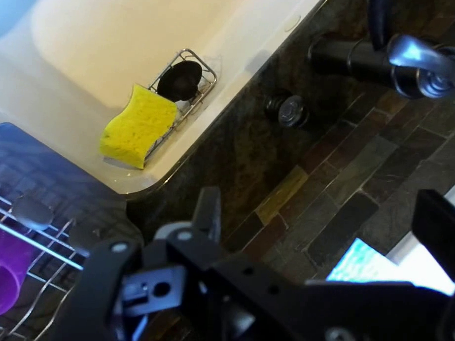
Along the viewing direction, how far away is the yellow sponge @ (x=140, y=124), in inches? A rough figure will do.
21 inches
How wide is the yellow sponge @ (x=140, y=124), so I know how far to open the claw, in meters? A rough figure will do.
0.06 meters
